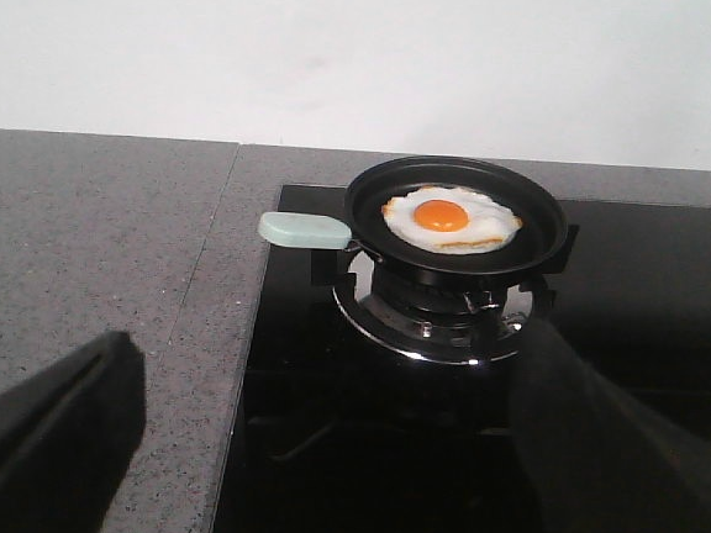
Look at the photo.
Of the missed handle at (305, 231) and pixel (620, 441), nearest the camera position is pixel (620, 441).
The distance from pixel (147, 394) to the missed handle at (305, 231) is 6.1 in.
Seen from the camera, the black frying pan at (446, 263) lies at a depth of 16.0 in.
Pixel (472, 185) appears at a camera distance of 20.0 in.
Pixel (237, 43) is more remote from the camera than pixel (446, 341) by 7.8 in.
